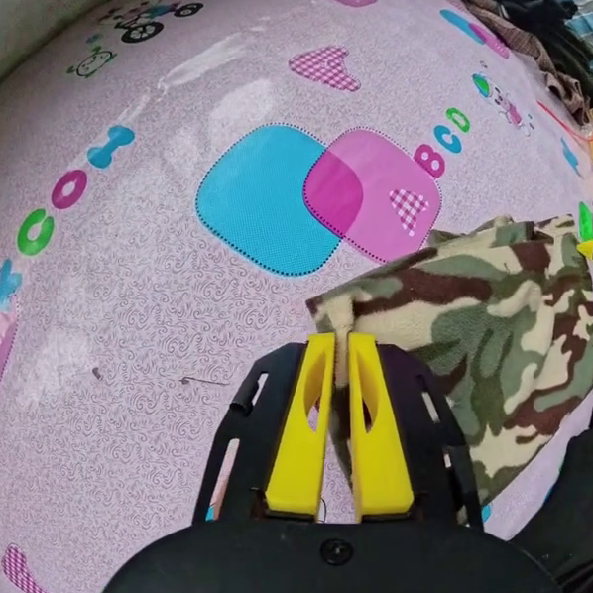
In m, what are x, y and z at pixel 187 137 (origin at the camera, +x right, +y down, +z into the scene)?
(-0.109, -0.159, 0.247)

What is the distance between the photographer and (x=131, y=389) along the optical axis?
8.00 inches

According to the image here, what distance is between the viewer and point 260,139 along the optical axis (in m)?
0.259

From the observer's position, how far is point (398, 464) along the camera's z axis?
6.2cm

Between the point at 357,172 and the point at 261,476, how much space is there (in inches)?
11.15

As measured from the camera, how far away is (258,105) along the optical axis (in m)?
0.266

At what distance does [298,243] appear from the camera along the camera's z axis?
0.815ft

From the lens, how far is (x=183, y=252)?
0.753 feet

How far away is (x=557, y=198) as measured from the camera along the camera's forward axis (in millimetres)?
361

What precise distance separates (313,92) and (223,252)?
0.719ft

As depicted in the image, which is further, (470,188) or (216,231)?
(470,188)

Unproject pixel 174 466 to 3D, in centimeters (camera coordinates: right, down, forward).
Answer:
(-11.0, 13.9, 19.8)

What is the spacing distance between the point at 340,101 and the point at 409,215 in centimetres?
16.0

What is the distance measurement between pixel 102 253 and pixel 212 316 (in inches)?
4.66

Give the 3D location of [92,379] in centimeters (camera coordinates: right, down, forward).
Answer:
(-17.7, 6.3, 19.8)

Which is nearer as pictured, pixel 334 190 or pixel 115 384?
pixel 115 384

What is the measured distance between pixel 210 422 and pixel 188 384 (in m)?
0.037

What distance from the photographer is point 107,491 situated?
0.596ft

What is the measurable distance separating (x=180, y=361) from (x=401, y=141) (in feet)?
1.079

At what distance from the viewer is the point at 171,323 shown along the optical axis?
21.9cm
